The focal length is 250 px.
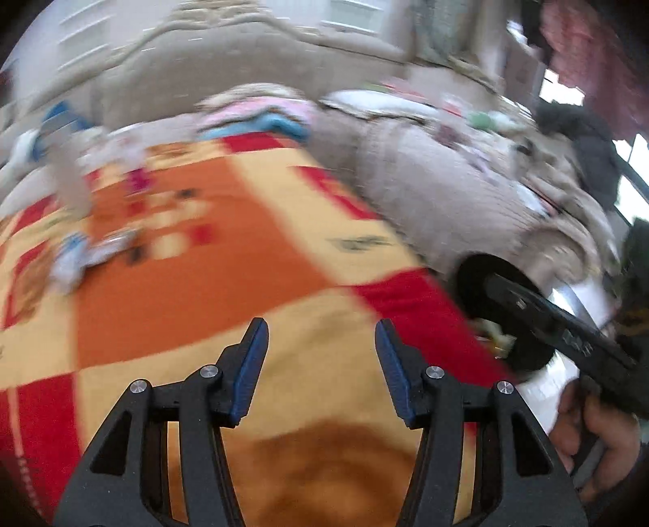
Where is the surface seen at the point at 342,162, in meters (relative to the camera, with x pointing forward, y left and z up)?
(1.137, -0.107, 0.502)

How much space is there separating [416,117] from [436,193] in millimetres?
762

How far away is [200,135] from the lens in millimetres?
812

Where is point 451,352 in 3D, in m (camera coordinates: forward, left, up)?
(0.181, -0.110, -0.073)

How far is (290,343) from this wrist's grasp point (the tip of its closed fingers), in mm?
53

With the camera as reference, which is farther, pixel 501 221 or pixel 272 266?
pixel 501 221

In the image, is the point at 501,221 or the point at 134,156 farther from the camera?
the point at 501,221

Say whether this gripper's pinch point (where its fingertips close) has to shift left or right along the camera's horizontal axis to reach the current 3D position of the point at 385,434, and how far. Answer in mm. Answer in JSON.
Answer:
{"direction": "right", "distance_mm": 42}

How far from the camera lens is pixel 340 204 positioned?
1.047 ft

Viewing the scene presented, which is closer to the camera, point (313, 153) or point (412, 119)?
point (313, 153)

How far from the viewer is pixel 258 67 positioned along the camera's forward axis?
110.2cm

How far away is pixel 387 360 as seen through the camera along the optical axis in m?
0.09

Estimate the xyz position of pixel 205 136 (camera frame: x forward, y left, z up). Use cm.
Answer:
(79.9, 44.6, 49.9)

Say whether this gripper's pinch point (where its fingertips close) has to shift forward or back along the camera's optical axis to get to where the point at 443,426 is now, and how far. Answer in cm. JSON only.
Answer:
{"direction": "back", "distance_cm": 7.9}

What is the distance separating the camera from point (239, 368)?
0.08 metres

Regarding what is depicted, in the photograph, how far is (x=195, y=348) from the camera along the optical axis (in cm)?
16.4

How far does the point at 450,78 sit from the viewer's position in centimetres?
121.0

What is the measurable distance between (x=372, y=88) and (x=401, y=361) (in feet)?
6.25

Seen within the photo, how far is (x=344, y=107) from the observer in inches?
51.32

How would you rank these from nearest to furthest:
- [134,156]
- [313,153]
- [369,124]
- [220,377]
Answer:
[220,377], [134,156], [313,153], [369,124]

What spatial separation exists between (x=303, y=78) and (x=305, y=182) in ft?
4.70

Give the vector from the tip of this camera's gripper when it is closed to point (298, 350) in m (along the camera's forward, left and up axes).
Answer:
(0.040, 0.015, -0.025)

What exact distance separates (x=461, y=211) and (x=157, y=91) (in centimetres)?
164.1

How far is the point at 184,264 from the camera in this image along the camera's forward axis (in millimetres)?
218

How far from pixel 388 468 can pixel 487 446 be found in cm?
9.8

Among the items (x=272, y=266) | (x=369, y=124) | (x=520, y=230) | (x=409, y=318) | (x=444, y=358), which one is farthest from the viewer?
(x=369, y=124)

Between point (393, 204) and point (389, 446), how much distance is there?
105.3cm
